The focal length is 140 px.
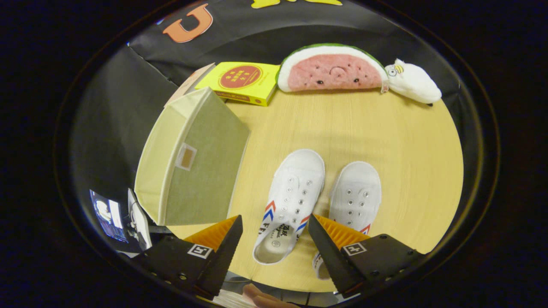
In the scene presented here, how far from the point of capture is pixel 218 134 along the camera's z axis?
9.24 inches

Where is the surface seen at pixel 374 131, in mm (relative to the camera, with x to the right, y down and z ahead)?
(216, -68, 247)

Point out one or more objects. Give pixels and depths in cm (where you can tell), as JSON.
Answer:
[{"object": "small white plush toy", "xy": [413, 81]}, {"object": "small screen", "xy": [107, 213]}, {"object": "yellow book", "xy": [242, 81], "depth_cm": 33.1}, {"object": "watermelon plush toy", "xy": [332, 68], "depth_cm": 21.9}, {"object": "storage box", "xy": [192, 162], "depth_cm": 18.6}, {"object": "wooden table", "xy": [385, 128], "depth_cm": 23.9}]

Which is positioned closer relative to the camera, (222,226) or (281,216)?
(222,226)

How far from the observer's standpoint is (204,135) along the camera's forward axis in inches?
7.94

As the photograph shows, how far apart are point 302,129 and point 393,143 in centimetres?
21.9

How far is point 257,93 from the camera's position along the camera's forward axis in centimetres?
31.8

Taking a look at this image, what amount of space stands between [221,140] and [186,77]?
72.6 cm

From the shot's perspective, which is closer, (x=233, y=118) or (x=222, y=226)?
(x=222, y=226)

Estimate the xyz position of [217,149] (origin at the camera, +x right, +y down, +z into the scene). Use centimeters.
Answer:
(-11.1, -1.6, 23.7)

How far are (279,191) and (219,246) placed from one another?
149 mm

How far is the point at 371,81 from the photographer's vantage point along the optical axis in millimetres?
214

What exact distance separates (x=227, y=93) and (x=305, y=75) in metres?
0.217

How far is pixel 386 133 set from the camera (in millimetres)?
235

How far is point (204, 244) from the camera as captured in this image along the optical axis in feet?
0.234

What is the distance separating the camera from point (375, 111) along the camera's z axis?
259 millimetres

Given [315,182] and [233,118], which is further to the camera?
[233,118]

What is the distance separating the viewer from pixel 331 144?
0.869 feet
